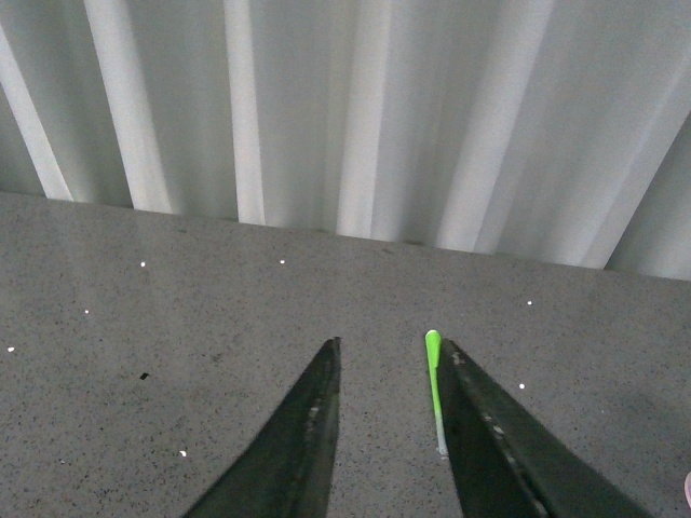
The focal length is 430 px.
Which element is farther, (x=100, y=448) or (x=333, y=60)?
(x=333, y=60)

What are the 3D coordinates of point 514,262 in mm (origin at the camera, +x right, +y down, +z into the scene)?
(239, -3, 606)

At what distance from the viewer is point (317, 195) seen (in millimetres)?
641

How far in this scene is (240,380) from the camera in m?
0.40

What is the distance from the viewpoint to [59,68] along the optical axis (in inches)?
21.42

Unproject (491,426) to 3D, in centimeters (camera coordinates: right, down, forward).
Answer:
(2.4, 2.6, 7.0)

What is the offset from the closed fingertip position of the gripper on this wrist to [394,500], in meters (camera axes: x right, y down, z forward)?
(0.028, 0.154, 0.217)

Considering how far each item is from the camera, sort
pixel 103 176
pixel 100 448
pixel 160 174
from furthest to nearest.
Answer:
pixel 103 176 > pixel 160 174 > pixel 100 448

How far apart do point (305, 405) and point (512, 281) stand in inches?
21.45

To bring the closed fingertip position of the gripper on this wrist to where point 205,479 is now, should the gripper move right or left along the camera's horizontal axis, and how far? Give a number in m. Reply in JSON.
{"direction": "left", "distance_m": 0.112}

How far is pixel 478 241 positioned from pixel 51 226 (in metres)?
0.59

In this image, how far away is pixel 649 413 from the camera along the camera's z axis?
1.338 ft

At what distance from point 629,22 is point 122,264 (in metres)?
0.64

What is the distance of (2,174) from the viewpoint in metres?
0.65

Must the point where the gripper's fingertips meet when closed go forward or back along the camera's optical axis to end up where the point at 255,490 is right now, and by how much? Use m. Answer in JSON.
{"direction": "back", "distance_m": 0.044}

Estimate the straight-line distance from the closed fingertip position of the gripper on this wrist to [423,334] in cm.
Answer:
37.9

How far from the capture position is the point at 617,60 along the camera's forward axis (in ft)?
1.58

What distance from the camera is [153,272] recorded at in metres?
0.52

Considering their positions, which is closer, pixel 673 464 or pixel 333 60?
pixel 673 464

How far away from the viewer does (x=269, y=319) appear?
0.46m

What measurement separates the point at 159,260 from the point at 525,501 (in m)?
0.54

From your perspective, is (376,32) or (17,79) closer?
(376,32)

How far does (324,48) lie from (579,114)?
323 mm

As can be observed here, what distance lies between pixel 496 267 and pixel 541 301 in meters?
0.08

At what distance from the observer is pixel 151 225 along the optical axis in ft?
1.98

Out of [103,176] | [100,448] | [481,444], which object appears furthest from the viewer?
[103,176]

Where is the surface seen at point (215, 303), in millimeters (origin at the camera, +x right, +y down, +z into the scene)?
(-144, 43, 478)
